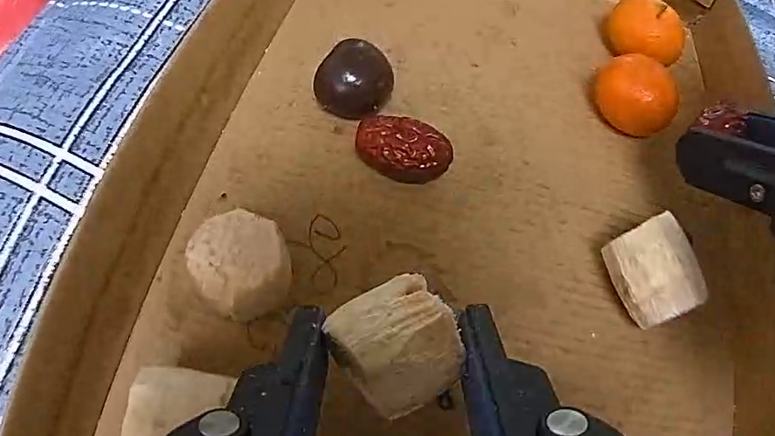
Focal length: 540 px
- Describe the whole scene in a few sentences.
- A dark gripper holds a pale, roughly cut chunk above a shallow cardboard box. Around it in the box are more pale chunks, a wrinkled red fruit, a shiny dark brown round item and two small orange fruits. A second dark gripper reaches in from the right, and patterned blue-grey fabric with white lines shows outside the box.
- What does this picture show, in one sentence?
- It shows a gripper grasping a pale chunk in a cardboard box that also holds several small food-like items.
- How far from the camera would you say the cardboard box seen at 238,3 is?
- ~170 millimeters.
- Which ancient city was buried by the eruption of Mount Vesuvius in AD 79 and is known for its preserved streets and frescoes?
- The city was Pompeii.
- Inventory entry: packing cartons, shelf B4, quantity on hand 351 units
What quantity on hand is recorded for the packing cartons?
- The recorded quantity on hand is 351 units.
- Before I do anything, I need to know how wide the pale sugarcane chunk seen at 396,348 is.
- ~25 millimeters.
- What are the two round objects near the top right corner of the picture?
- They are small orange citrus fruits that look like mandarins.
